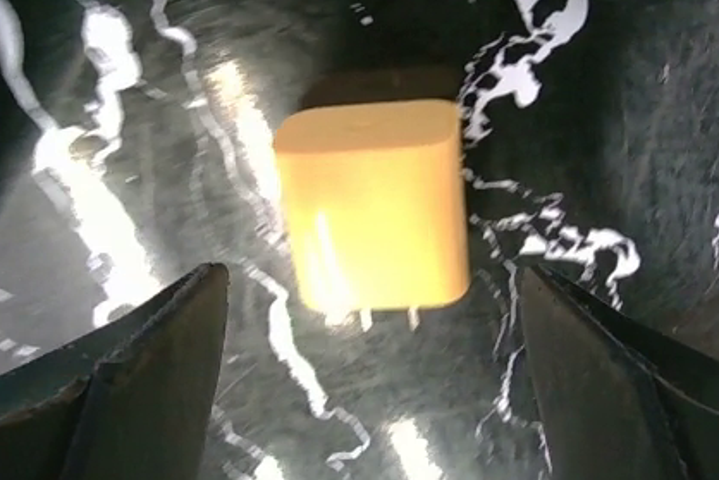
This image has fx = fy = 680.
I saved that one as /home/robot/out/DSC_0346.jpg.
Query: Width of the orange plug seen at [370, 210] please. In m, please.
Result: 0.040
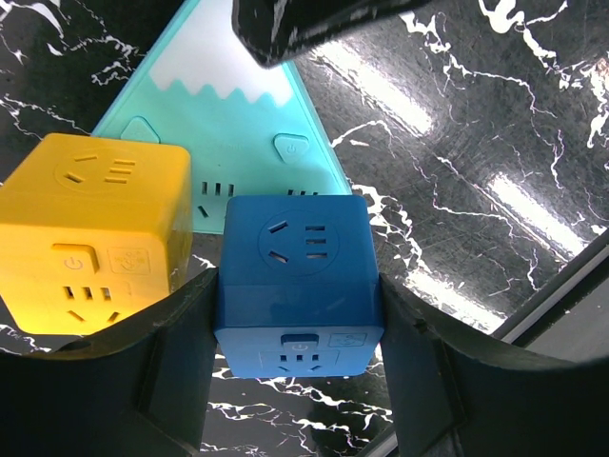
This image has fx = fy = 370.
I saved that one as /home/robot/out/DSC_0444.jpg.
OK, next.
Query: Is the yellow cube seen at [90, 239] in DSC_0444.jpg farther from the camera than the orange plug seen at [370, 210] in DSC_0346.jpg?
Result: no
